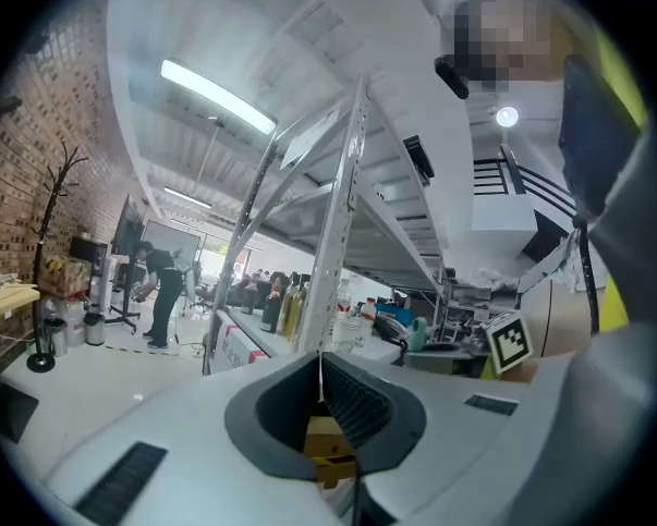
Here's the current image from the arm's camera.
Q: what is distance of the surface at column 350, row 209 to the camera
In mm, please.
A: The surface at column 350, row 209 sits about 300mm away.
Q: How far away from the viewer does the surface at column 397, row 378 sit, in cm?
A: It's roughly 6.5cm from the lens.
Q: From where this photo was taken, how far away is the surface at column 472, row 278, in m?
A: About 2.564m from the camera.
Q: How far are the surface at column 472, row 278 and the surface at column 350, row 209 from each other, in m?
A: Roughly 3.536m in a straight line.
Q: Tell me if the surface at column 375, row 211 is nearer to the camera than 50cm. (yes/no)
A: Yes
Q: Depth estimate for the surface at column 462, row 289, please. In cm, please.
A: That's 267.0cm.
